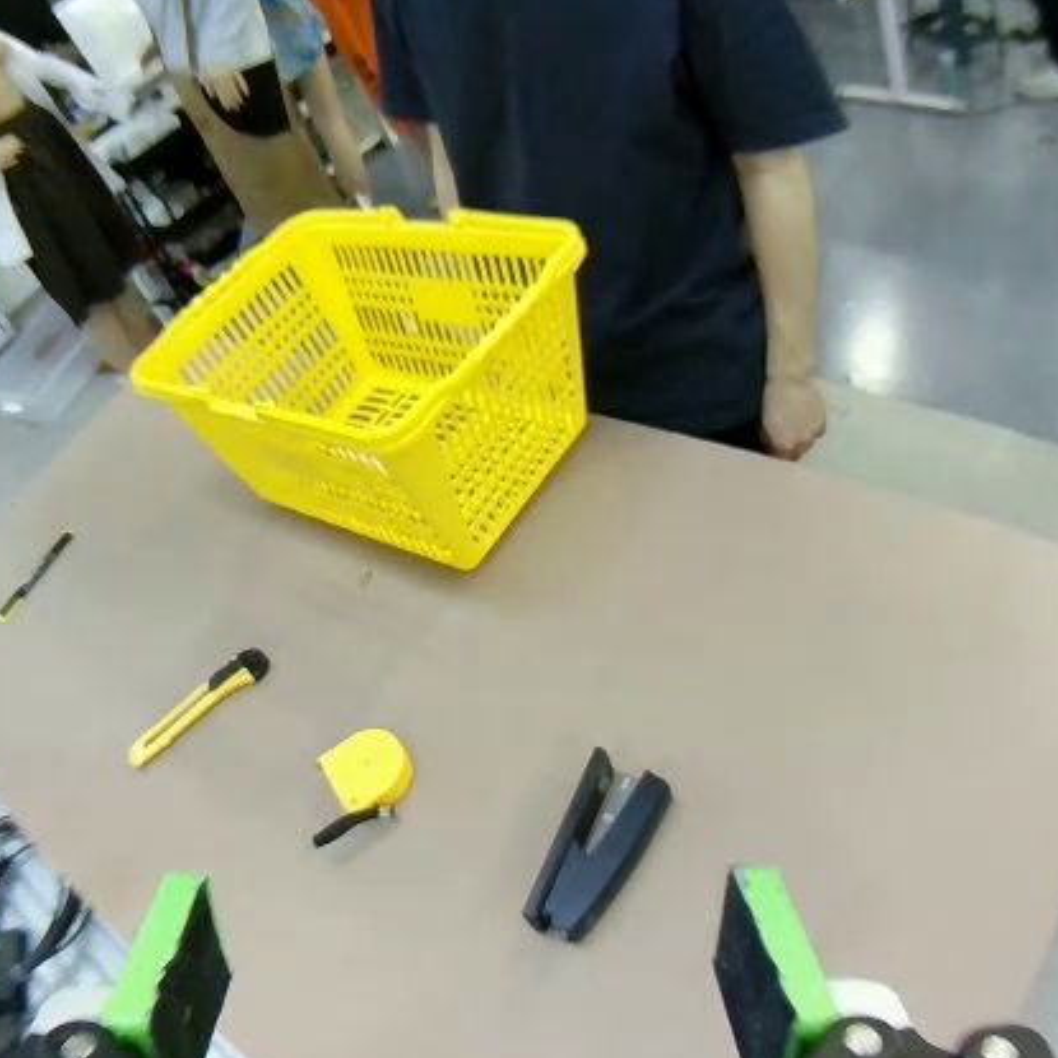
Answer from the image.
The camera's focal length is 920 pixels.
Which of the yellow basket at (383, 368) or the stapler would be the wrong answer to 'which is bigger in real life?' the stapler
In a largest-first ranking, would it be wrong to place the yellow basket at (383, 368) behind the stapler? yes
